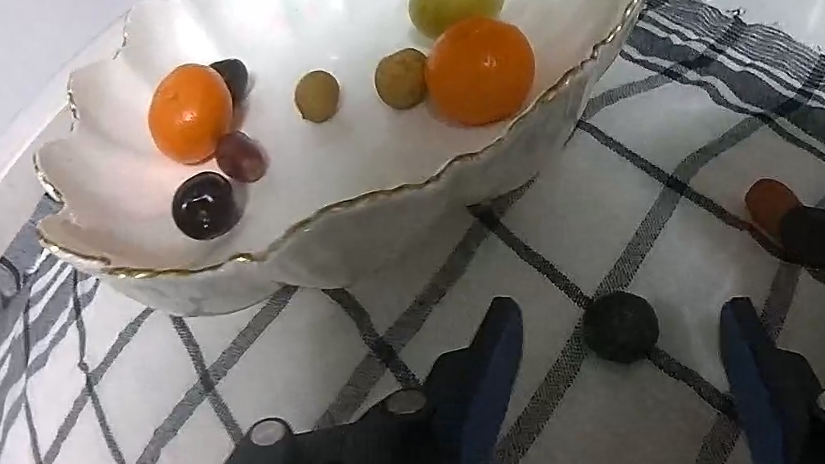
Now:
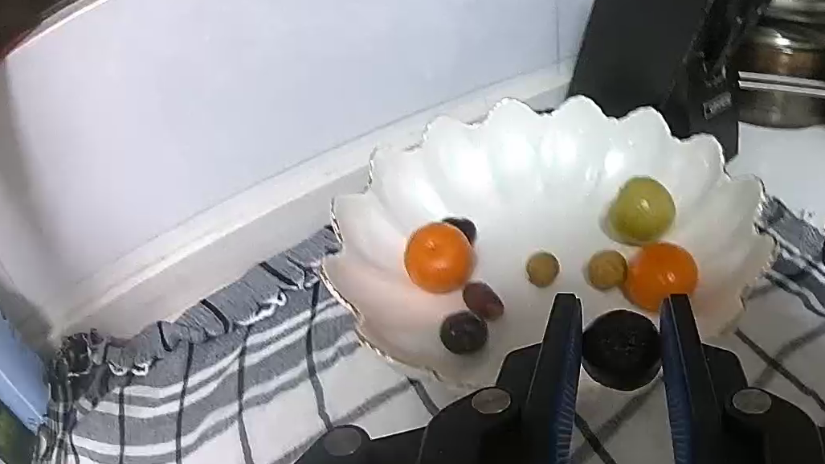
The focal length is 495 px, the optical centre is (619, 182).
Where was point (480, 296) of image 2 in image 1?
[233, 150]
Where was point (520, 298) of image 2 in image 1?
[291, 145]
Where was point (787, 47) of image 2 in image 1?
out of view
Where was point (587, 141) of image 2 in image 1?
out of view
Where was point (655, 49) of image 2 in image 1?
out of view
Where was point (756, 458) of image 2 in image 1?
on the gripper
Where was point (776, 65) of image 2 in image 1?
out of view
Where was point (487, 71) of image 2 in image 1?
out of view
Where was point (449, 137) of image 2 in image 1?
out of view
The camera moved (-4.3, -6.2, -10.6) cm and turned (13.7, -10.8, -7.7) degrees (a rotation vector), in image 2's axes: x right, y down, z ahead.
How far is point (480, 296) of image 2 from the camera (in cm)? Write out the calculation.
Match in image 1: (233, 150)
Lens distortion: too large to triangulate
Depth: about 29.8 cm
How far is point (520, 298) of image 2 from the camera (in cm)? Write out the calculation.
Match in image 1: (291, 145)
Lens distortion: too large to triangulate
Depth: about 31.6 cm
